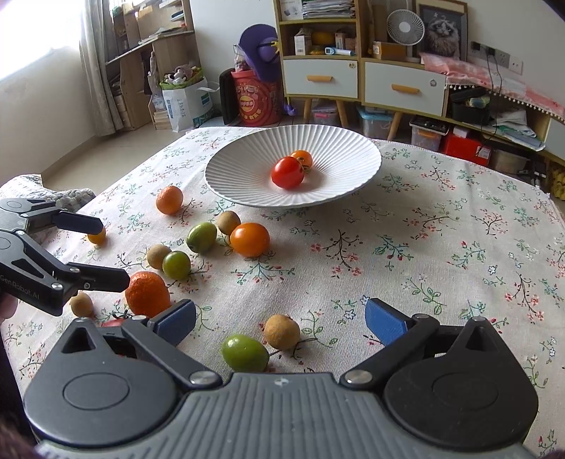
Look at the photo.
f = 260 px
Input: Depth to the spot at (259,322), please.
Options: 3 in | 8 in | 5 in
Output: 8 in
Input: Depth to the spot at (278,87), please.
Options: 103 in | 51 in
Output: 51 in
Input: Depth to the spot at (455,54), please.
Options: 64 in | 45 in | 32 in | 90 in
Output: 32 in
